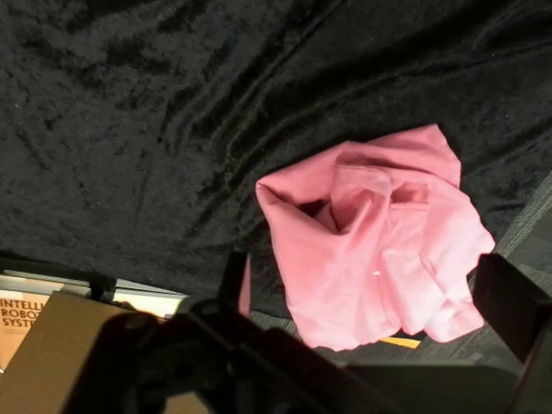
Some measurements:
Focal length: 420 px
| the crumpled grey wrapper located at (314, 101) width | crumpled grey wrapper not found |
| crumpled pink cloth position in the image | (376, 247) |
